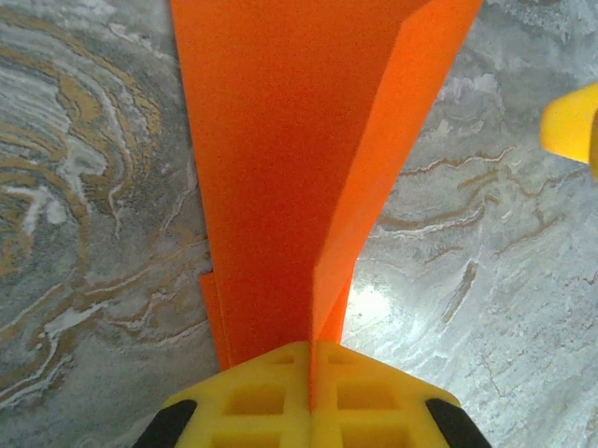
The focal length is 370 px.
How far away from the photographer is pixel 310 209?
0.092 m

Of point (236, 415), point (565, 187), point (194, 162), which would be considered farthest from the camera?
point (565, 187)

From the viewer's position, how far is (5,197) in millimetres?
69

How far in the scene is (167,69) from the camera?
0.266 feet

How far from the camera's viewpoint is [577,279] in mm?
163

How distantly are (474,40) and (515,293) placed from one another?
0.312 ft

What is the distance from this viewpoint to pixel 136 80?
0.257ft

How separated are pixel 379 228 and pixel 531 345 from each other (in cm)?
9.3

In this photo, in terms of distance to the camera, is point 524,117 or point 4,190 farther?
point 524,117

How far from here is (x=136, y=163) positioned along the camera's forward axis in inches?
3.10

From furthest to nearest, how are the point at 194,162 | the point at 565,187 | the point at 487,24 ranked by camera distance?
the point at 565,187 → the point at 487,24 → the point at 194,162

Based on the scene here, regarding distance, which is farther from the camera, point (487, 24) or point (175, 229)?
point (487, 24)

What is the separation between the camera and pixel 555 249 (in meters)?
0.154

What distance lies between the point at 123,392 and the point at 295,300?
4.3 centimetres

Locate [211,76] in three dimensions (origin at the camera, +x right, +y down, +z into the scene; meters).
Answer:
(-0.021, -0.033, 0.081)

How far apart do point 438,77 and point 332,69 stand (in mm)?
45

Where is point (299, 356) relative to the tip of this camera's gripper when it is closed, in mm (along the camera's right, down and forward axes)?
(-2, -6, -13)

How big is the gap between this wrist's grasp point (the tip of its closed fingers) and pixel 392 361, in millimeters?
35

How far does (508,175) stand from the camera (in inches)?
5.41

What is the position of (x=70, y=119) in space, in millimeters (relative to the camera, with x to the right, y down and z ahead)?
(-47, -21, 73)

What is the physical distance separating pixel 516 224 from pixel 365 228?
75mm

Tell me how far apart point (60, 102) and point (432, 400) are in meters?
0.089

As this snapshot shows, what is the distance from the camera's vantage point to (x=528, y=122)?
0.142 meters

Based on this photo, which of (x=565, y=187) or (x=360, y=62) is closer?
(x=360, y=62)

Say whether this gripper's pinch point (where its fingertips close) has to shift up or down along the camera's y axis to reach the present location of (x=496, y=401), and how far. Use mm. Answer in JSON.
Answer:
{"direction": "down", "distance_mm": 33}

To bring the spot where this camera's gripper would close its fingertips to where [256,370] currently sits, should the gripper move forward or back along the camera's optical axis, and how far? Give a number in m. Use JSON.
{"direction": "back", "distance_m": 0.019}

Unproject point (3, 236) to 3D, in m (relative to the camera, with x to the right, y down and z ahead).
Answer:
(-0.057, 0.002, 0.069)
